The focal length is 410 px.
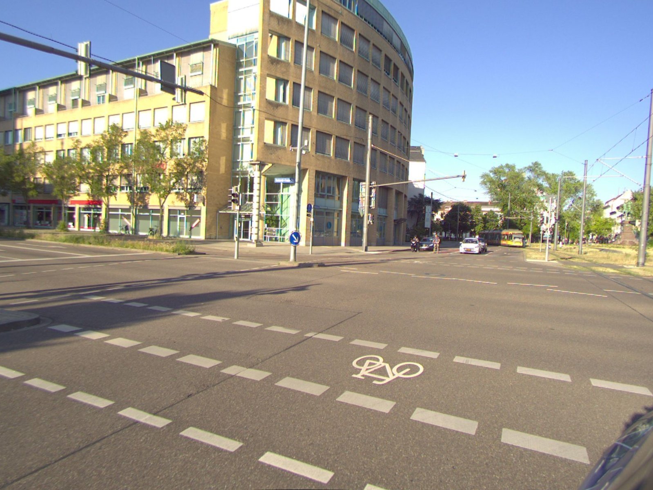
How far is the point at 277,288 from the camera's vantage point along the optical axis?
1032 cm

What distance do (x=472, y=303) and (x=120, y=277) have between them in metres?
9.40

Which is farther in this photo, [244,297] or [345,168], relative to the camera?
[345,168]

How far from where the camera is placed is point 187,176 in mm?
42084

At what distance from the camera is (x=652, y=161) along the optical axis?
2723cm

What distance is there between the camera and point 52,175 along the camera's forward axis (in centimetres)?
4445

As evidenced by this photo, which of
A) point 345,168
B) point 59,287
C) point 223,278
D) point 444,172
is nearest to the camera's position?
point 59,287

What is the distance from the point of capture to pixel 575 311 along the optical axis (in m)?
8.58

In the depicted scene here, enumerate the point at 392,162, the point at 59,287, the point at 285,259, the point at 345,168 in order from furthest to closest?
the point at 392,162 → the point at 345,168 → the point at 285,259 → the point at 59,287

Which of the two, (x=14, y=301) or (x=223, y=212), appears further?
(x=223, y=212)

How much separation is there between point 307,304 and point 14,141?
6918 centimetres

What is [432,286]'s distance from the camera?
460 inches

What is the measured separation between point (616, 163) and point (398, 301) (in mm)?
26719

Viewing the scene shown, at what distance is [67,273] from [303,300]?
783 centimetres

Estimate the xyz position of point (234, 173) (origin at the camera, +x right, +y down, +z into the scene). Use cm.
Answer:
(-1033, -769, 4449)

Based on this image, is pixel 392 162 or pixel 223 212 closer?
pixel 223 212

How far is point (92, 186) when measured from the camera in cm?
4009

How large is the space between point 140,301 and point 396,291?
604cm

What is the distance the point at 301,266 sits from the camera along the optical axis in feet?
53.0

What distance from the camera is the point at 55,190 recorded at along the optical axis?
45.1 m

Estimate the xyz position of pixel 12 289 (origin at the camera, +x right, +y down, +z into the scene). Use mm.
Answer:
(-7268, 998, 8979)

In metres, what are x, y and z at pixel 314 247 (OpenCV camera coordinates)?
(-1.03, 0.17, 33.97)

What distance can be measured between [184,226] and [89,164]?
1131 centimetres
